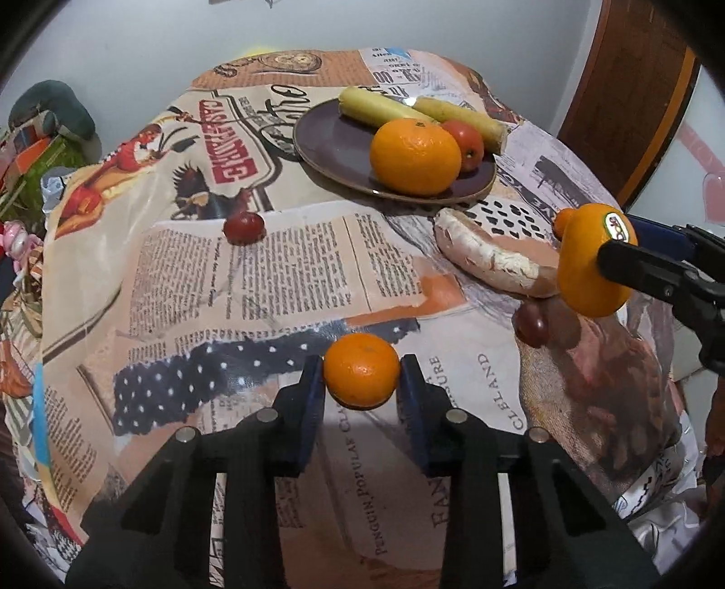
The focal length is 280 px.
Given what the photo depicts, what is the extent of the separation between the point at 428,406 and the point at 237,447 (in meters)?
0.061

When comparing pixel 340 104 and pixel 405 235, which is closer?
pixel 405 235

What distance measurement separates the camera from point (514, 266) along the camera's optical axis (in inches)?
5.79

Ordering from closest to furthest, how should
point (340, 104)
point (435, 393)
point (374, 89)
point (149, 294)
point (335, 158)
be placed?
1. point (435, 393)
2. point (149, 294)
3. point (335, 158)
4. point (340, 104)
5. point (374, 89)

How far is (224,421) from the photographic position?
106 millimetres

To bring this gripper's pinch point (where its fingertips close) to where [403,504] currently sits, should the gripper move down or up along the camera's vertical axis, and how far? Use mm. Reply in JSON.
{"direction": "down", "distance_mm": 55}

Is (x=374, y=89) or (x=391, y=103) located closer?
(x=391, y=103)

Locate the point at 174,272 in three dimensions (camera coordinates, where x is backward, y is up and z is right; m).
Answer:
(-0.149, 0.012, -0.122)

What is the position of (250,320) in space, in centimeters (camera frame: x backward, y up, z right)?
(-14.0, -1.5, -6.0)

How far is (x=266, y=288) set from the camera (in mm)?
155

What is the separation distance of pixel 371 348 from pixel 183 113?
0.386 m

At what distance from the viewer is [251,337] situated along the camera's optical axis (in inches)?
5.25

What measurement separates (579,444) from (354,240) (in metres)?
0.188

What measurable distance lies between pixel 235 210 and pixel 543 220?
10.85 inches

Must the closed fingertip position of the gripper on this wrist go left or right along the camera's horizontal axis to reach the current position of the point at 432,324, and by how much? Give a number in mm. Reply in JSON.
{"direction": "right", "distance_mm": 38}

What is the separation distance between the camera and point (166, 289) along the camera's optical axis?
0.465 feet

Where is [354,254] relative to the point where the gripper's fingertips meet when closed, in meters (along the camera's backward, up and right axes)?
(-0.041, 0.058, -0.005)

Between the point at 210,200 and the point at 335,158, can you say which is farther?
the point at 335,158

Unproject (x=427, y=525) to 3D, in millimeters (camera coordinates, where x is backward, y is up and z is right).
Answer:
(-87, -101, 28)

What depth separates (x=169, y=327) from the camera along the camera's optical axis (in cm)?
13.0

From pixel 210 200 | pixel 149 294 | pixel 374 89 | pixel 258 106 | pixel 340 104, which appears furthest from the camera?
pixel 374 89

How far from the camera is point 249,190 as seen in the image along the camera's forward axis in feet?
0.648

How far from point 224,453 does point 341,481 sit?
0.058 meters

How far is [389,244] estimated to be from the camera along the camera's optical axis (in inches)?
7.14

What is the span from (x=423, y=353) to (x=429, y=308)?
0.095 feet

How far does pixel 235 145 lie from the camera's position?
228mm

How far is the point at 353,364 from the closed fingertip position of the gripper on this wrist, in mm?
23
